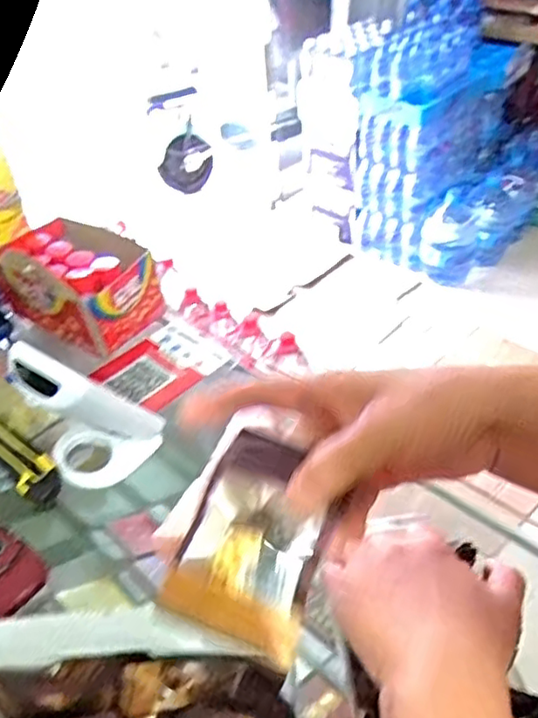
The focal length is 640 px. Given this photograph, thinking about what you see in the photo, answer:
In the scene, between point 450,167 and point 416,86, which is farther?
point 450,167

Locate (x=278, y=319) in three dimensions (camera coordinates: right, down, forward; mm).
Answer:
(35, -151, 2413)

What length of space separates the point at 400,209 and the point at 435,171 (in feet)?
0.693

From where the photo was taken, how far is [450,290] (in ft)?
8.942

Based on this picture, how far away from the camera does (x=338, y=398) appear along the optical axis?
32.7cm

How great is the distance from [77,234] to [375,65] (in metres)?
1.761

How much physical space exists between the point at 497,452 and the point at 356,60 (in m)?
2.171

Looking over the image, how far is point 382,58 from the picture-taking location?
2.190m

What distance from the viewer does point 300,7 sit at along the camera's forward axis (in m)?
2.325

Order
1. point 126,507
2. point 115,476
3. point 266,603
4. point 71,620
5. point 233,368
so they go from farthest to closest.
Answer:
point 126,507
point 233,368
point 115,476
point 71,620
point 266,603

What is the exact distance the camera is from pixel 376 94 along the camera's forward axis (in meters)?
2.287

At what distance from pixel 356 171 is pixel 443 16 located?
676 mm

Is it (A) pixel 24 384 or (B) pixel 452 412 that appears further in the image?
(A) pixel 24 384

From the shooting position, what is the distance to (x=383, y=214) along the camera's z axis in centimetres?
266.0

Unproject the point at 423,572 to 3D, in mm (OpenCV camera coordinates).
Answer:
(89, 123, 369)

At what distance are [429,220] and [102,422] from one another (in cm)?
233.8

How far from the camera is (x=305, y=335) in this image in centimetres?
243.3

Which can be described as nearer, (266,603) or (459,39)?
(266,603)

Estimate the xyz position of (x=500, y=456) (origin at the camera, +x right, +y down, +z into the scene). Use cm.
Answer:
(11.6, 4.9, 32.0)

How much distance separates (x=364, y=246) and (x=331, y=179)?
13.12 inches

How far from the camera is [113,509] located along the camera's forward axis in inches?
36.42

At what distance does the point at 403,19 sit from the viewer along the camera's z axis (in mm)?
2322

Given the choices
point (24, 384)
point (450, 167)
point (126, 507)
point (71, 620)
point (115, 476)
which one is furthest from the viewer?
point (450, 167)
